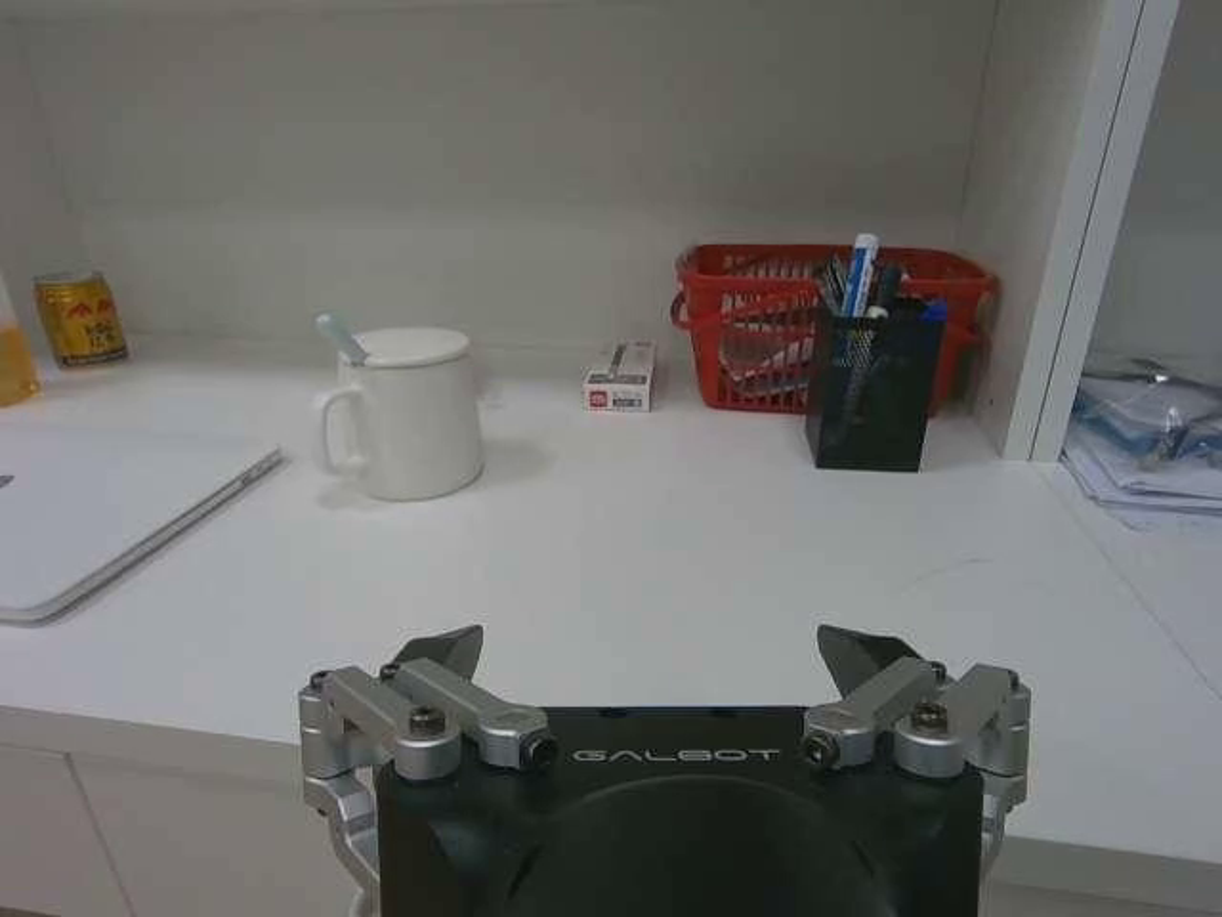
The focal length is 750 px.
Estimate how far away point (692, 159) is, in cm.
72.2
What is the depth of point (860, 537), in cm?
45.1
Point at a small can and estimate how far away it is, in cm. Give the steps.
Location: (79, 316)
Endpoints: (68, 275), (90, 366)
Size in pixels = √((90 − 68)² + (366 − 275)²) = 94 px
True size ≈ 9.0 cm
Distance = focal length × true size ÷ size in pixels = 750 × 9.0 ÷ 94 = 71.8 cm
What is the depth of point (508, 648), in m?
0.360
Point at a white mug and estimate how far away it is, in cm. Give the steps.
Location: (409, 411)
Endpoints: (400, 327), (400, 501)
Size in pixels = 501 − 327 = 174 px
True size ≈ 11.8 cm
Distance = focal length × true size ÷ size in pixels = 750 × 11.8 ÷ 174 = 50.9 cm
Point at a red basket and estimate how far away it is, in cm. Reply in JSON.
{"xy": [762, 323], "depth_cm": 59.5}
